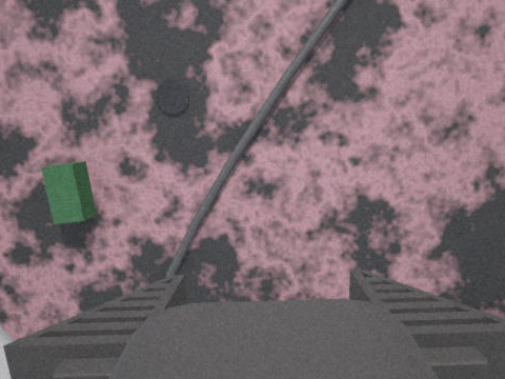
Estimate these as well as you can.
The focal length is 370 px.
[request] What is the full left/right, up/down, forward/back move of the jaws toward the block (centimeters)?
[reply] 11.9 left; 1.2 up; 9.4 forward
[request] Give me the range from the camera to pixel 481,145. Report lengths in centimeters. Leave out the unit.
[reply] 22.9
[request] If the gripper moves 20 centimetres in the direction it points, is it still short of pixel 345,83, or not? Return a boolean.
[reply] False
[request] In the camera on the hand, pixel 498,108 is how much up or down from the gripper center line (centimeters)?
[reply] 6.0 up
